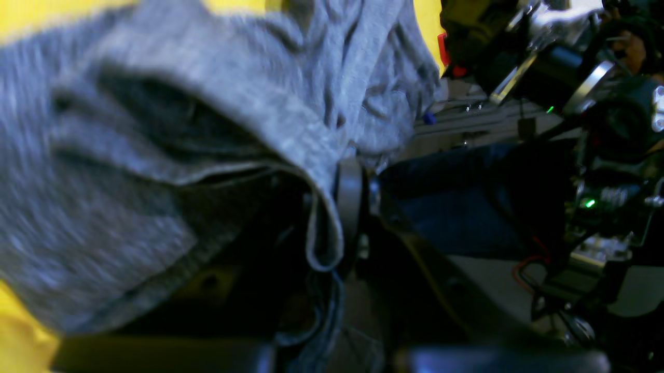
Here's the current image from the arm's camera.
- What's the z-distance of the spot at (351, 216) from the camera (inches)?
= 3.7
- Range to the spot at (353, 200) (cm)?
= 9.4
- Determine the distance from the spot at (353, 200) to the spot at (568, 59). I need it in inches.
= 10.8
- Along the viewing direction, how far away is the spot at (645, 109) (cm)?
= 22.5
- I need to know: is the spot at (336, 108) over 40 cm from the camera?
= no
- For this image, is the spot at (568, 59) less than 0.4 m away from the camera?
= yes
